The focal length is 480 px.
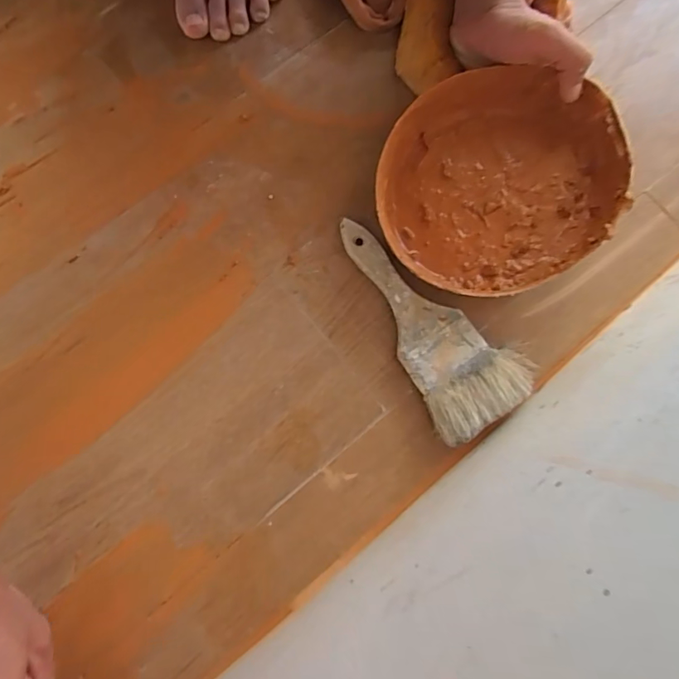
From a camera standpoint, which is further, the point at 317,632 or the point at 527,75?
the point at 527,75

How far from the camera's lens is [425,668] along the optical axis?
0.209m

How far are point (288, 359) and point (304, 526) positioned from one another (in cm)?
12.9

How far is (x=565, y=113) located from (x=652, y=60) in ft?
0.462

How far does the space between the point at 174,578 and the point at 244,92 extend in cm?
41.5

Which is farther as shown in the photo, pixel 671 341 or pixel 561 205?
pixel 561 205

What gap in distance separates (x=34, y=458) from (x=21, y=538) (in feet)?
0.196

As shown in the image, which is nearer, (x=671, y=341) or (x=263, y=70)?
(x=671, y=341)

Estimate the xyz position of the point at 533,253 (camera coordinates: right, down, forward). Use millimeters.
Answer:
(155, -71, 399)

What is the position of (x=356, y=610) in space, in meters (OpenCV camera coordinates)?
(0.009, 0.162, 0.303)

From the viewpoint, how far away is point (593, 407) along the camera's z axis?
313mm

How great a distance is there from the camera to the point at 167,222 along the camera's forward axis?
40.3 cm

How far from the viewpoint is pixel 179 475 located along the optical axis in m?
0.377

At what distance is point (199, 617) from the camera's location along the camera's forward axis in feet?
1.204

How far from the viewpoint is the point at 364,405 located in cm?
39.9

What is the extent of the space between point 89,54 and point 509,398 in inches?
18.75

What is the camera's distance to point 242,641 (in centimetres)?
36.6

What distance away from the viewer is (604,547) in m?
0.195

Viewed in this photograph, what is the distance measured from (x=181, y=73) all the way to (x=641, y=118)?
428 millimetres

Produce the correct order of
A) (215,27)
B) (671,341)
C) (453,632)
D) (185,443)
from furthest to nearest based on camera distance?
1. (215,27)
2. (185,443)
3. (671,341)
4. (453,632)

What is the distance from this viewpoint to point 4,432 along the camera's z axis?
1.213 feet

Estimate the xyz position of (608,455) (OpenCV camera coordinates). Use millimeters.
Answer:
(130, 56, 251)

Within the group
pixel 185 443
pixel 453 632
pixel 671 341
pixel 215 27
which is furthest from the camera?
pixel 215 27
